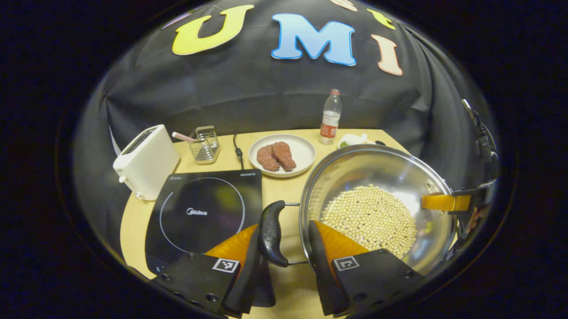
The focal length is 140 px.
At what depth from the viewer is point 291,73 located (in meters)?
0.423

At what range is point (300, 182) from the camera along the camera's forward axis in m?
0.367

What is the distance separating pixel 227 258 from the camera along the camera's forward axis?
0.071 m

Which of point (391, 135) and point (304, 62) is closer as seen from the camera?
point (304, 62)

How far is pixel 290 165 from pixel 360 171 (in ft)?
0.670

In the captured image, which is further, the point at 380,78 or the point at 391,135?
the point at 391,135

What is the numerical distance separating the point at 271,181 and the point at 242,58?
19.04 inches

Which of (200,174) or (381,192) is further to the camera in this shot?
(200,174)

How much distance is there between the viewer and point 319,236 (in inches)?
4.11

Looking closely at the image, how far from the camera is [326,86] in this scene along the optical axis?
1.531ft

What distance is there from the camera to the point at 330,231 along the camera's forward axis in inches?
4.50

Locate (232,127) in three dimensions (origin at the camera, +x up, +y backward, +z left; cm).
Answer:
(16.1, -56.4, 22.0)

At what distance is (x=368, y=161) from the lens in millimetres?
230

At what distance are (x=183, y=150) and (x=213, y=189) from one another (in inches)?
14.18

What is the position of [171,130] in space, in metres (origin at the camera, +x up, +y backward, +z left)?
(0.163, -0.498, 0.528)

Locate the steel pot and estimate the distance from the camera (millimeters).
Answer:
[377,195], 221 millimeters

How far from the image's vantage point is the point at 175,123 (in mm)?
479

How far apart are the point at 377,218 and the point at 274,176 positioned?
281mm

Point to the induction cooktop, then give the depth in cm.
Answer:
(204, 212), 22.8 cm
